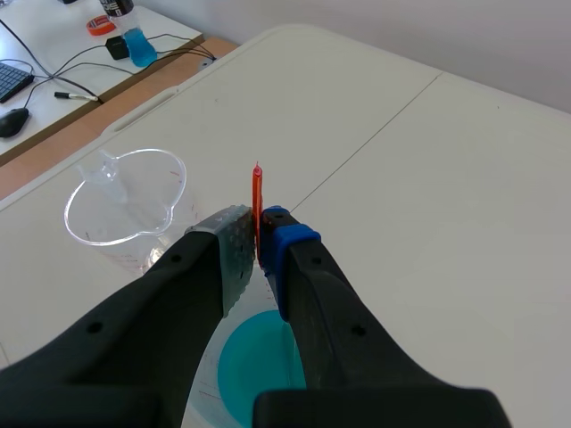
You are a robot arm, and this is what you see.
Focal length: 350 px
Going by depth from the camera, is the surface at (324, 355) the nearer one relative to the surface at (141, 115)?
Yes.
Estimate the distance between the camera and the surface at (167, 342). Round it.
~3 in.
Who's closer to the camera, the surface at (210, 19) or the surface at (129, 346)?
The surface at (129, 346).
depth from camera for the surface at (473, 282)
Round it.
~11 in.
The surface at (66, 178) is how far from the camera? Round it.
~16 in.
